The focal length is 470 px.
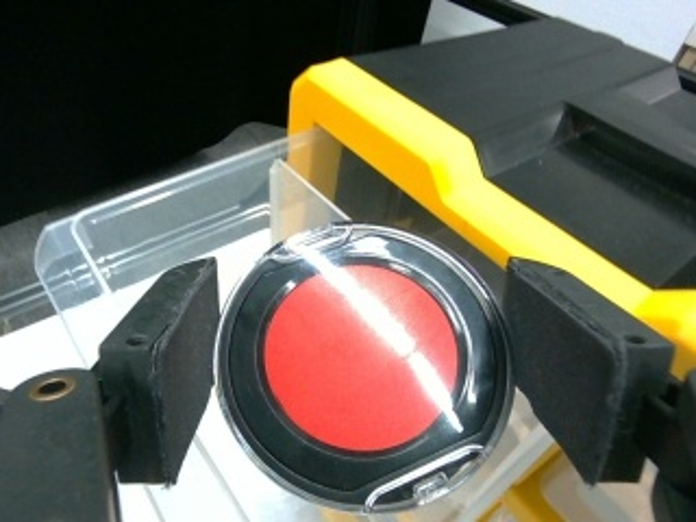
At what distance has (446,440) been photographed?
7.5 cm

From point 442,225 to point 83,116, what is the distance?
1.371 m

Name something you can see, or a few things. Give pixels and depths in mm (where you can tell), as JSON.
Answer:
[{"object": "drawer", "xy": [155, 233], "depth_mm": 147}, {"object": "clear lid", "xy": [362, 368]}]

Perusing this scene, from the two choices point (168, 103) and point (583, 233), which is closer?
point (583, 233)

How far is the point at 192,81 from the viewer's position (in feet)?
4.582

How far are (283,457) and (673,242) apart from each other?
4.50 inches

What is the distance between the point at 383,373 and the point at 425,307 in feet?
0.047

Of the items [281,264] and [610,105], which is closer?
[281,264]

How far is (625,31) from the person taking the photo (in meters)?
1.132

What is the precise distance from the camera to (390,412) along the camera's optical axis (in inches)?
3.07

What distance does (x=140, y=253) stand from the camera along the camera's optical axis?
0.147m

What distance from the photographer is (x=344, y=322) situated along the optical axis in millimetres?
86

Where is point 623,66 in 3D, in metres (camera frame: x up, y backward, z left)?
(0.080, -0.199, -0.112)

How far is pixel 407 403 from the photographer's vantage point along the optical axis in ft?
0.257

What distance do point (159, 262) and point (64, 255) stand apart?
0.114ft

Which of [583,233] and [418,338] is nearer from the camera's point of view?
[418,338]

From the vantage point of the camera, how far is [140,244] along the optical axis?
0.145 meters

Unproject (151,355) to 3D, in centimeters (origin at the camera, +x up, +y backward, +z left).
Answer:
(-1.4, -6.6, 2.8)
